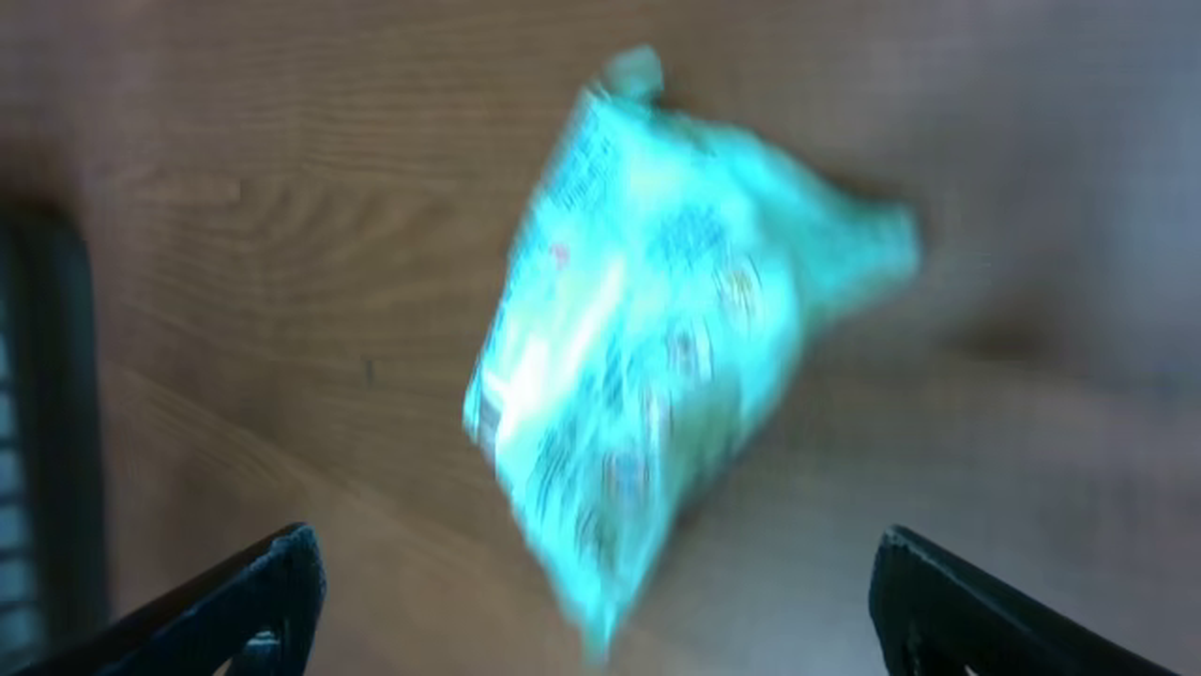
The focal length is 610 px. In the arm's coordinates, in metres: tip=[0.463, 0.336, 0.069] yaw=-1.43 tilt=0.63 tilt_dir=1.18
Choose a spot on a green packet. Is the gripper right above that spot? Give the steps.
Green packet: at (695, 254)
Spot straight below the gripper: (744, 444)
Offset right in the picture: about -0.004 m
Offset up in the picture: about 0.047 m
Picture right, in the arm's axes = (cos(yaw), sin(yaw)) = (cos(-1.43), sin(-1.43)) = (0.140, -0.990)
Picture up, in the arm's axes = (-sin(yaw), cos(yaw)) = (0.990, 0.140)
Move = offset right * picture right + offset up * picture up = -0.004 * (0.140, -0.990) + 0.047 * (0.990, 0.140) = (0.046, 0.011) m
Goal = tip + move = (0.463, 0.336) + (0.046, 0.011) = (0.509, 0.347) m
Length of the move = sqrt(0.046^2 + 0.011^2) = 0.047 m
Lined up (within 0.02 m)? 0.047 >= 0.02, so no
